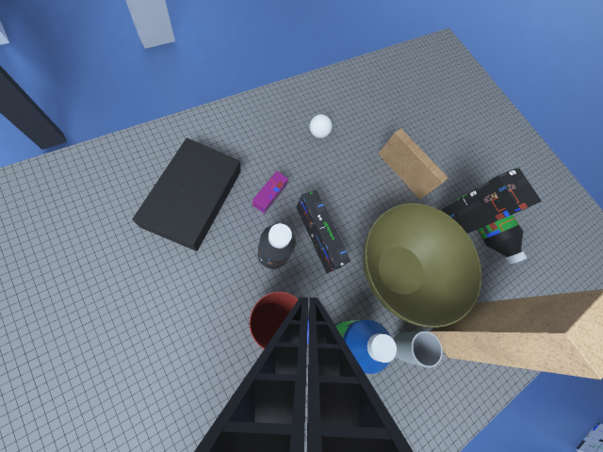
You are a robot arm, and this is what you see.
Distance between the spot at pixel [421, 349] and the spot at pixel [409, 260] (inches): 5.8 in
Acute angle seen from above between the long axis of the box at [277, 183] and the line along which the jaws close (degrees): 59°
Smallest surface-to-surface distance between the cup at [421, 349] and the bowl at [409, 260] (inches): 0.3 in
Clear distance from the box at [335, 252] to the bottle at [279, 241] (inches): 1.7 in
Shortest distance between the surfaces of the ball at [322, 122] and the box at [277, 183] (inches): 4.4 in
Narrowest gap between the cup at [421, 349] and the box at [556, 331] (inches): 1.1 in
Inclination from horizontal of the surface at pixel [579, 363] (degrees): 90°
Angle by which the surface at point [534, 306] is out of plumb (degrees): 0°
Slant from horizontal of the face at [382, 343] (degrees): 0°
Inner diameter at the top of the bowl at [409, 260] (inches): 7.3 in
